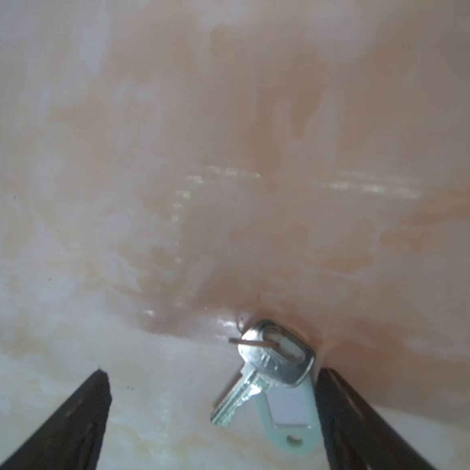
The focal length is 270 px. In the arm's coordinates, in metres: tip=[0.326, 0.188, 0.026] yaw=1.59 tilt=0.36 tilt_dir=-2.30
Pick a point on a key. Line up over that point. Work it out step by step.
Key: at (279, 366)
Where the gripper would land: (219, 356)
Error right in the picture ≈ 0.023 m
Error up in the picture ≈ 0.001 m
Picture right, in the arm's axes = (cos(yaw), sin(yaw)) = (cos(1.59), sin(1.59)) = (-0.019, 1.000)
Picture up, in the arm's axes = (-sin(yaw), cos(yaw)) = (-1.000, -0.019)
Move = error right × picture right + error up × picture up = 0.023 × (-0.019, 1.000) + 0.001 × (-1.000, -0.019) = (-0.001, 0.023) m
Target = tip + move = (0.326, 0.188) + (-0.001, 0.023) = (0.325, 0.211) m
Distance to move = √((-0.001)² + 0.023²) = 0.023 m
Lined up before the move (within 0.02 m)? 0.023 ≥ 0.02, so no
